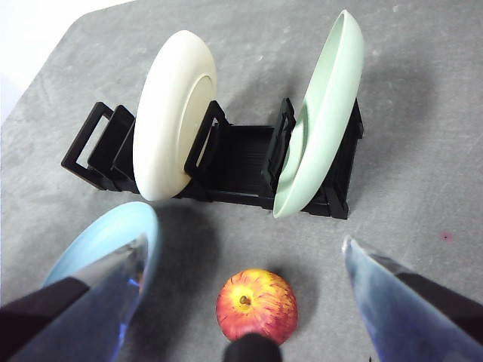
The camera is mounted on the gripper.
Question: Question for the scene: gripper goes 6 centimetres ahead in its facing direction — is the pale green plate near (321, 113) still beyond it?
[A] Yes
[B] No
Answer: [A] Yes

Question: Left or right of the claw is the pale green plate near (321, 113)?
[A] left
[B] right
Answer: [B] right

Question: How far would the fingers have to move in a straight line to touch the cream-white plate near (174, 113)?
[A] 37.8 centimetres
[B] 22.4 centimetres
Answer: [B] 22.4 centimetres

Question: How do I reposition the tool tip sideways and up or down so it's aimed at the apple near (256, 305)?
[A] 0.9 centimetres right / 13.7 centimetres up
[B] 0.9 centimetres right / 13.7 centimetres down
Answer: [B] 0.9 centimetres right / 13.7 centimetres down

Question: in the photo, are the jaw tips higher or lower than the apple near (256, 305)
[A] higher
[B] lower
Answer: [A] higher

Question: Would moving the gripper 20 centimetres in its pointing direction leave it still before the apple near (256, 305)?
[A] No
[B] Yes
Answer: [A] No

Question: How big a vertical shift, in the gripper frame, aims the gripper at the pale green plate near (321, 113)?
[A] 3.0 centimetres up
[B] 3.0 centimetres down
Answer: [A] 3.0 centimetres up

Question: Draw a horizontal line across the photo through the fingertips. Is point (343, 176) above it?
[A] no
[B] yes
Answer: [B] yes

